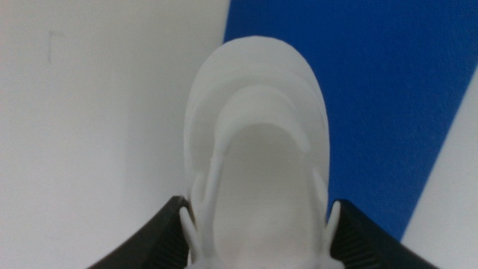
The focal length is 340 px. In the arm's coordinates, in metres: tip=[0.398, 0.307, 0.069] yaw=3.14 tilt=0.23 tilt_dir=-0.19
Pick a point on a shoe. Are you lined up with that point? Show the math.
Shoe: pixel (258, 171)
Going straight down, the gripper lands at: (261, 214)
Offset right in the picture: about -0.002 m
Offset up in the picture: about 0.014 m
Picture right, in the arm's axes = (cos(yaw), sin(yaw)) = (cos(3.14), sin(3.14)) = (-1.000, 0.002)
Picture up, in the arm's axes = (-sin(yaw), cos(yaw)) = (-0.002, -1.000)
Move = offset right * picture right + offset up * picture up = -0.002 * (-1.000, 0.002) + 0.014 * (-0.002, -1.000) = (0.002, -0.014) m
Goal = tip + move = (0.398, 0.307) + (0.002, -0.014) = (0.400, 0.293) m
Length of the move = sqrt(0.002^2 + (-0.014)^2) = 0.014 m
Lined up (within 0.02 m)? 0.014 < 0.02, so yes
